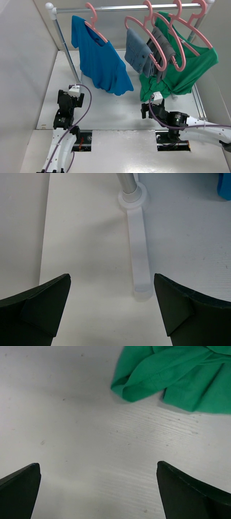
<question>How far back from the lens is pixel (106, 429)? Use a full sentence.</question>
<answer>Relative to the camera, pixel (106, 429) sits at a depth of 25.0 centimetres.</answer>
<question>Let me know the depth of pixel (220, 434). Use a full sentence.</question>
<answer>Pixel (220, 434) has a depth from the camera of 24.6 centimetres.</answer>
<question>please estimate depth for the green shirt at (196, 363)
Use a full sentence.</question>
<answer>The green shirt at (196, 363) appears at a camera distance of 24.3 centimetres.</answer>
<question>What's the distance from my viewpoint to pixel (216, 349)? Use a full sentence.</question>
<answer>From where the picture was taken, pixel (216, 349) is about 23.7 centimetres away.</answer>
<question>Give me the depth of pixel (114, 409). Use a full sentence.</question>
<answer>The estimated depth of pixel (114, 409) from the camera is 25.4 centimetres.</answer>
